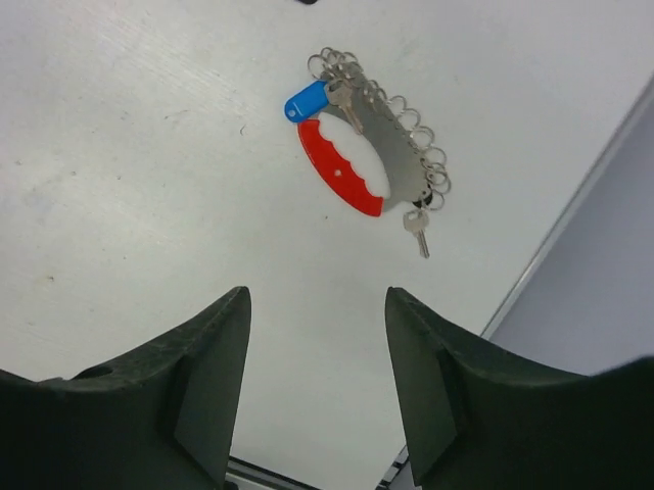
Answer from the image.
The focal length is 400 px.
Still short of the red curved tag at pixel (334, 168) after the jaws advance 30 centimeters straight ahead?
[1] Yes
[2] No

[2] No

